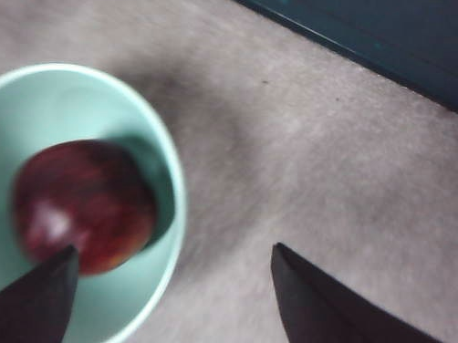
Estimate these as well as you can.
Estimate the sideways and vertical offset of the teal bowl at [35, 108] from the gripper's line of sight. Use centimetres. Format: JSON Use signs: + is left and down.
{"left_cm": 6.5, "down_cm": -2.5}
What depth does the camera see the teal bowl at in centimetres? Format: JSON
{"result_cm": 19.3}
